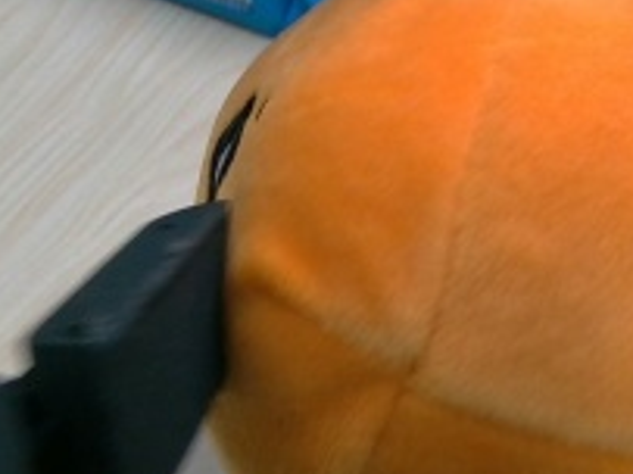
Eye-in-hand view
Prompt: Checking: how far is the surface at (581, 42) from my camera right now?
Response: 2.9in

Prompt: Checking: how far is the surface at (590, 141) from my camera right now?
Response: 2.7in

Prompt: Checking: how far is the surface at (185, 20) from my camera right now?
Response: 12.3in

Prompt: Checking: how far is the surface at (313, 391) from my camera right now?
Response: 3.1in

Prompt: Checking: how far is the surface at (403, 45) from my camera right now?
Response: 3.1in

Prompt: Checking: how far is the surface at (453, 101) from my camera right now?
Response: 2.9in

